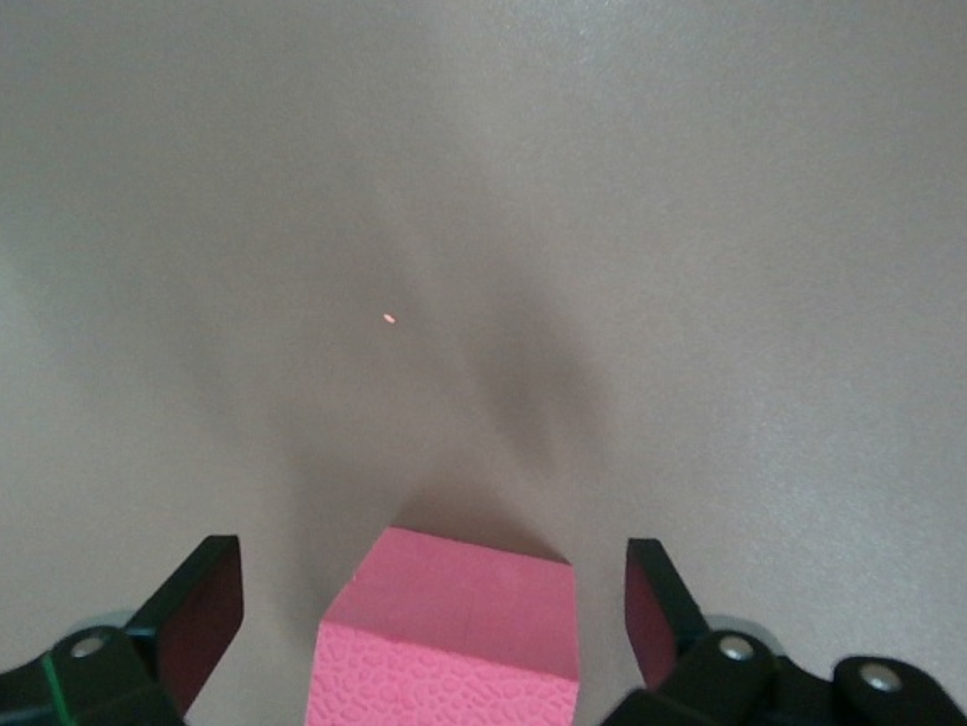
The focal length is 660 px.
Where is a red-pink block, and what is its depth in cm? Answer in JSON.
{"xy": [445, 632], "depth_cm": 14.9}
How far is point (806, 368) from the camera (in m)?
0.187
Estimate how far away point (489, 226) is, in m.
0.195
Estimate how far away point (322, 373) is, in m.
0.205
